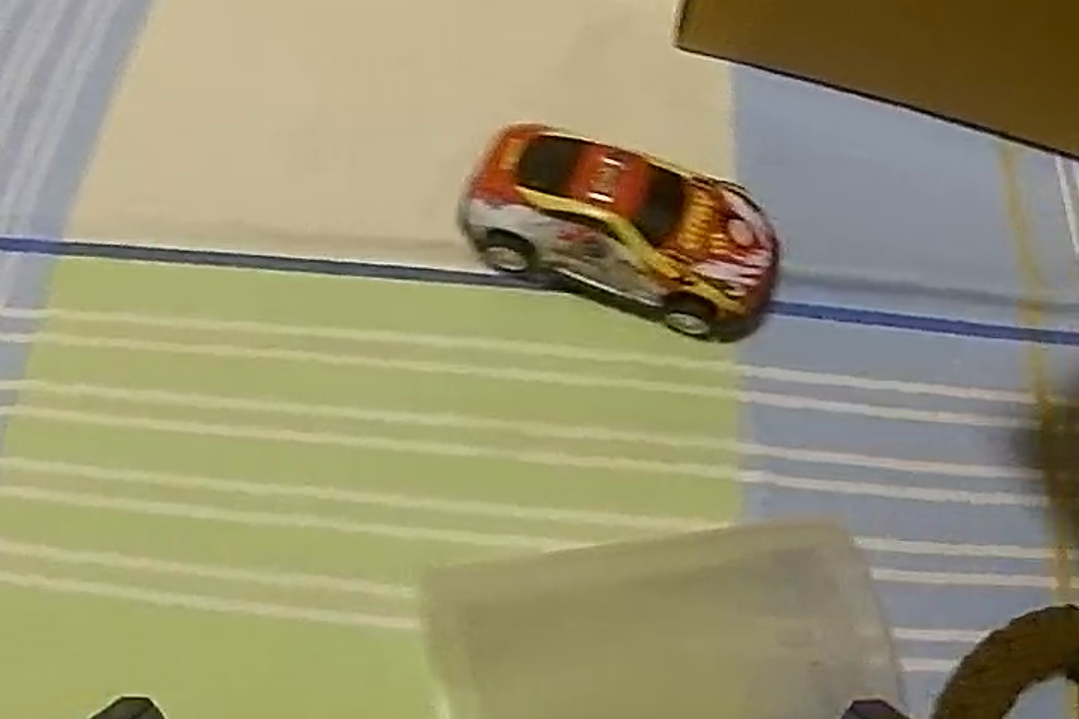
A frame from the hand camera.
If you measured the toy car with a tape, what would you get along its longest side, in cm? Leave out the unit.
6.4
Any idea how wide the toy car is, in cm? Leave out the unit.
2.8
